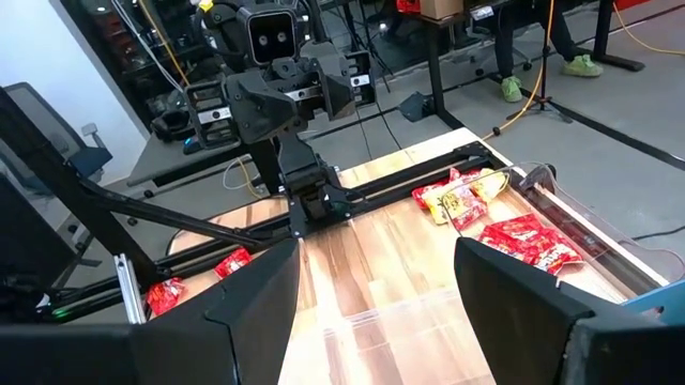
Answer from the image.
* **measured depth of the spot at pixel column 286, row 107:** 0.26 metres
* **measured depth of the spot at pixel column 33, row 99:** 2.48 metres
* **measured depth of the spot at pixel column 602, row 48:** 2.69 metres
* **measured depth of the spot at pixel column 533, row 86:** 2.65 metres
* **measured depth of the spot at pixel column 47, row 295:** 0.71 metres
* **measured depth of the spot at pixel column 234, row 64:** 0.36 metres
